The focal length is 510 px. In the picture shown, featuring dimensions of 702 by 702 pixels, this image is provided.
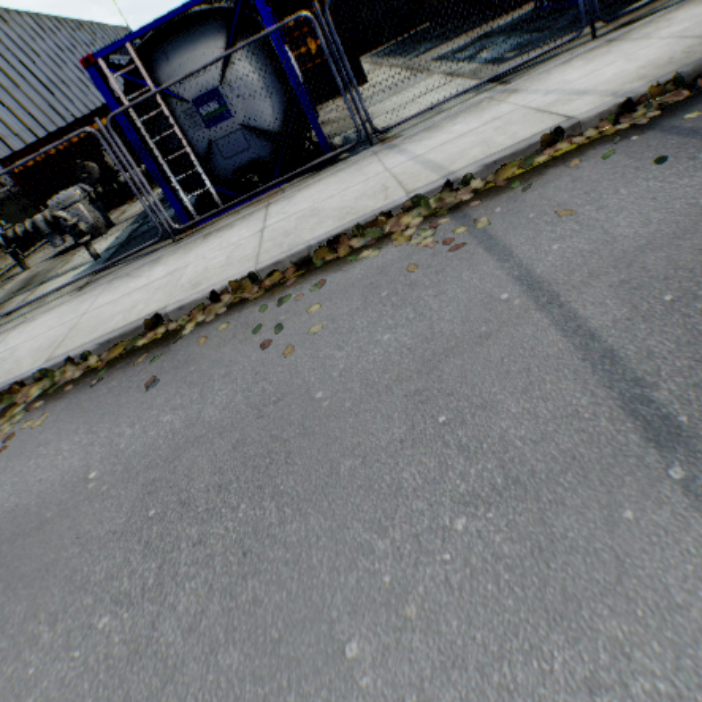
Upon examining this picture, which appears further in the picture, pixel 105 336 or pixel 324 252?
pixel 105 336

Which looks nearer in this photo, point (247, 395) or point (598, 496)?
point (598, 496)

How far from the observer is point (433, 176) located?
559 centimetres

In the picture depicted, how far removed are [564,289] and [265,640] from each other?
262cm

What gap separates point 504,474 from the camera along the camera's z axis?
7.82ft

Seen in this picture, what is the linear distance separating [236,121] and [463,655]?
8199 mm

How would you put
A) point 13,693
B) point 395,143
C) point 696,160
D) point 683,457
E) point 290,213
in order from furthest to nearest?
1. point 395,143
2. point 290,213
3. point 696,160
4. point 13,693
5. point 683,457

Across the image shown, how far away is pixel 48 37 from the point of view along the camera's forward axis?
32.8 meters

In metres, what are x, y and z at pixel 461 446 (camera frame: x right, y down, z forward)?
(0.56, 0.47, 2.62)

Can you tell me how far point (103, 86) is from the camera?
25.0ft

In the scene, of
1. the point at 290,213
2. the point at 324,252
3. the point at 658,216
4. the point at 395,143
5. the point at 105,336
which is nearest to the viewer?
the point at 658,216

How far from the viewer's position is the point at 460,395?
9.58 ft

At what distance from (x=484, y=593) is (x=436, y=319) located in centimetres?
200

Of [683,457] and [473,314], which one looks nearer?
[683,457]

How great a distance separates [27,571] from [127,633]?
1.23 metres

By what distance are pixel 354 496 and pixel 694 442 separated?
5.02 feet

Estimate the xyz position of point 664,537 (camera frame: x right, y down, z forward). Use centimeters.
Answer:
(112, 66, 189)

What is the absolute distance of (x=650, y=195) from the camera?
375 cm

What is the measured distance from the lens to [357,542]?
243 centimetres

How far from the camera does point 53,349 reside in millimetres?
6476

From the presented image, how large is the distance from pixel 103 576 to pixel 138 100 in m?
7.05

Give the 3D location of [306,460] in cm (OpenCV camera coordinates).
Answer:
(-26, 63, 303)

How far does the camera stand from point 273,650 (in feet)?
7.18
